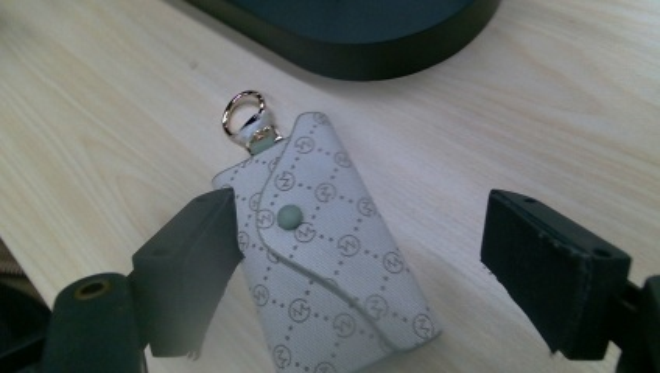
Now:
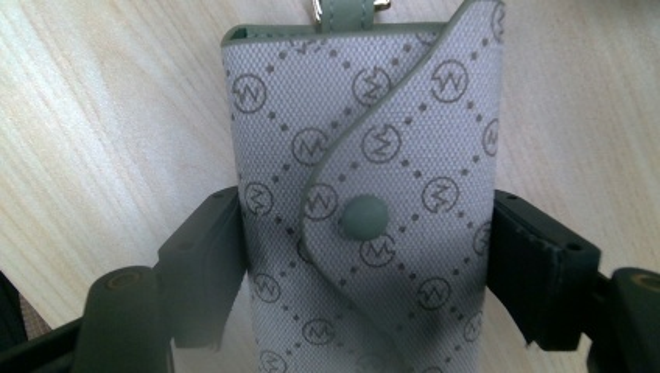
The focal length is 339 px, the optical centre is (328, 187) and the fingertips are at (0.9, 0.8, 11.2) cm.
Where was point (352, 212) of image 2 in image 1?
[281, 216]
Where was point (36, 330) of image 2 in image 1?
out of view
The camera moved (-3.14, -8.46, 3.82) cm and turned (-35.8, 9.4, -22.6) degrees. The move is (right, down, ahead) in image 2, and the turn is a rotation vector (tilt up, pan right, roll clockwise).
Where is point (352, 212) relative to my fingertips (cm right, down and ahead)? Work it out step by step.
Same point in image 1: (281, 216)
Lens distortion: small
With the camera's turn undone = (281, 216) rotated by (35.8, -9.4, 22.6) degrees = (247, -55)
Parallax in y = -55 - 212 = -267 px
Pixels from centre = -55 - 187 = -242 px
Depth = (focal length * move down - pixels from centre * move ahead) / parallax = (339 * (-8.46) - (-242) * 3.82) / (-267) = (-2867.94 - (-924.44)) / (-267) = -1943.5 / (-267) = 7.3 cm
Right of the camera = (x - centre x) * depth / focal length = (352 - 328) * 7.3 / 339 = 0.5 cm
Down from the camera = (y - centre y) * depth / focal length = (212 - 187) * 7.3 / 339 = 0.5 cm
From the fingertips = (right, down, depth) - fingertips = (0.5, 0.5, 7.3) - (0.9, 0.8, 11.2) = (-0.4, -0.3, -3.9) cm
If I closed now, would that point be between the fingertips? maybe
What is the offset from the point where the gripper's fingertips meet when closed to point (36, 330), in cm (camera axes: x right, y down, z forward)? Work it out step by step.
Same point in image 1: out of view, so can't triangulate
Depth ~ 17.0 cm
Right of the camera ~ -14.8 cm
Down from the camera ~ 7.2 cm
From the fingertips = (right, down, depth) - fingertips = (-14.8, 7.2, 17.0) - (0.9, 0.8, 11.2) = (-15.7, 6.4, 5.8) cm
If I closed now, would that point be between the fingertips? no
